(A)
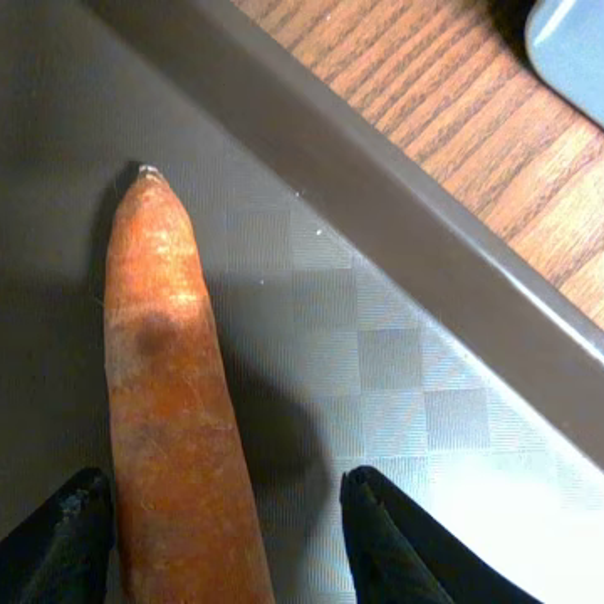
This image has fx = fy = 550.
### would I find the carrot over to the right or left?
left

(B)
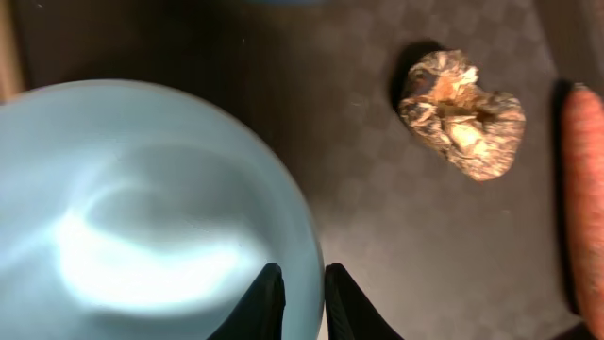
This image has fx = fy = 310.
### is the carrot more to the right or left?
right

